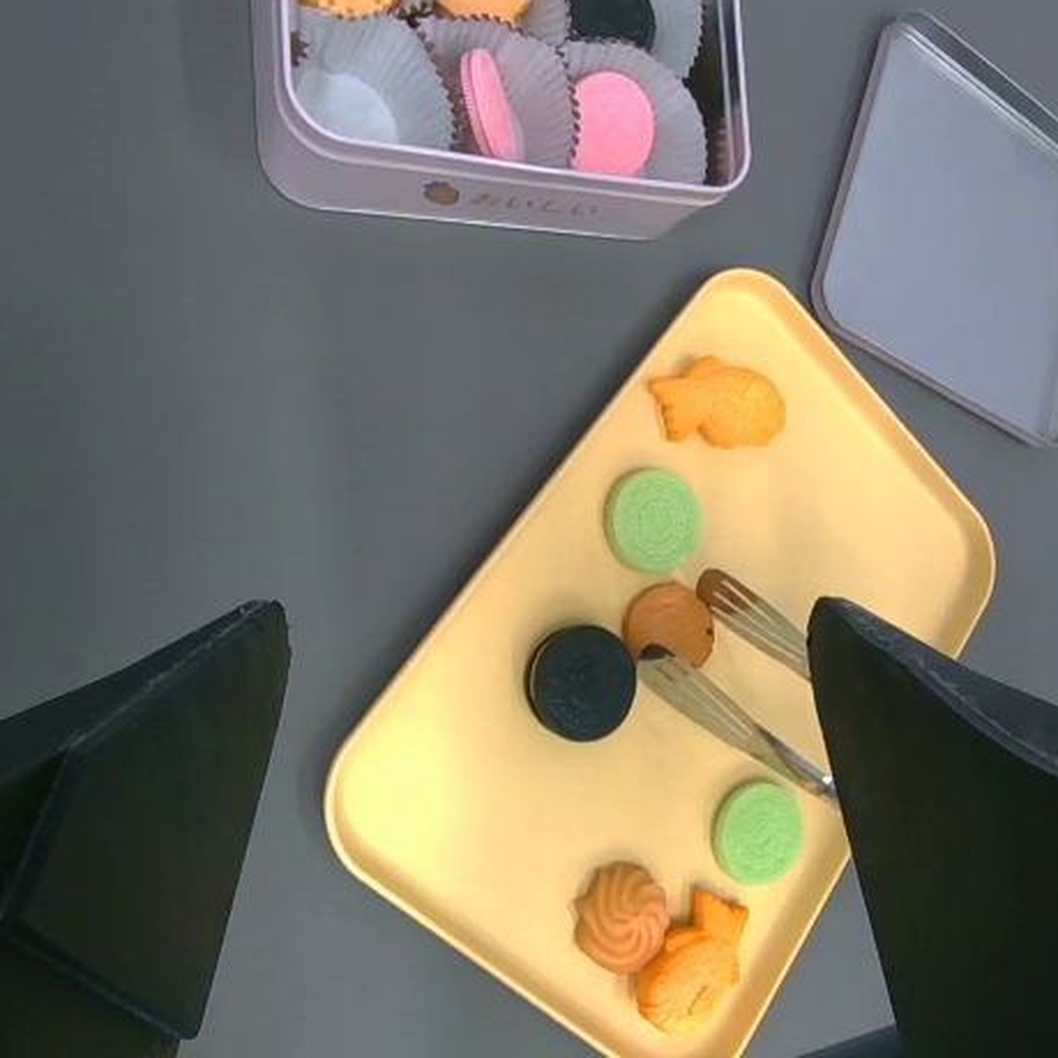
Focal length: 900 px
Where is the swirl located with respect to the camera? Answer as x, y, z in mm, with axes x right, y forward, z up.
=> (32, 355, -162)
What translation vector, in mm, points from the camera to the black disc? Axes: x right, y forward, z up.
=> (17, 356, -69)
